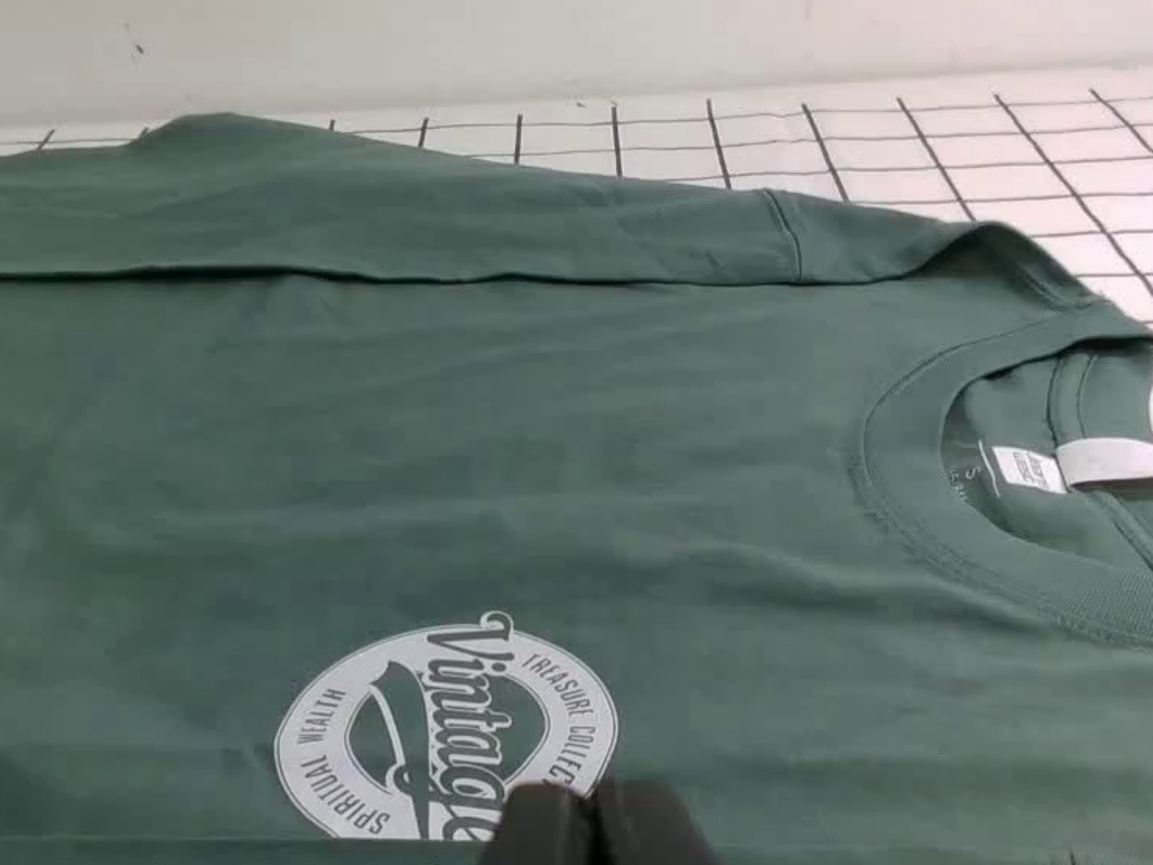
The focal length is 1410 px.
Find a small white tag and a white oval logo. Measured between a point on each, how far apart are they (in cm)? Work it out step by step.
Small white tag: at (1026, 472), depth ≈ 40.8 cm
White oval logo: at (448, 731), depth ≈ 33.1 cm
Offset in the image plane ≈ 17.3 cm
Depth offset = 40.8 − 33.1 = 7.7 cm
Distance = √(offset in the image plane² + depth offset²) = √(17.3² + 7.7²) = 18.9 cm
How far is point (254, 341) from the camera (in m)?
0.493
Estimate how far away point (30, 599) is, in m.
0.378
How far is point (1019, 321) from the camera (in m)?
0.485
